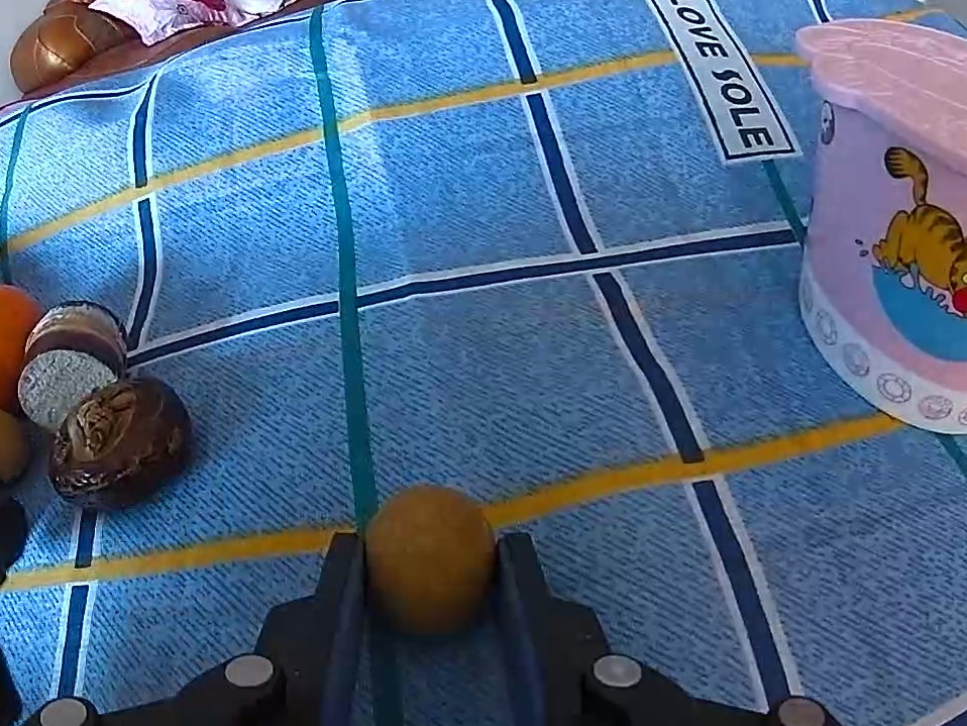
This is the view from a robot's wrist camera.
Q1. check: width of the small round yellow-green fruit at <431, 541> < 0.01 m?
(A) No
(B) Yes
A1. (A)

Q2. In terms of depth, which comes first from the camera: the small round yellow-green fruit at <431, 541> or the dark brown wrinkled fruit at <123, 441>?
(A) the small round yellow-green fruit
(B) the dark brown wrinkled fruit
A2. (A)

Q3. What distance is the cartoon cat from the camera at?
(A) 0.31 m
(B) 0.17 m
(C) 0.06 m
(D) 0.10 m
A3. (D)

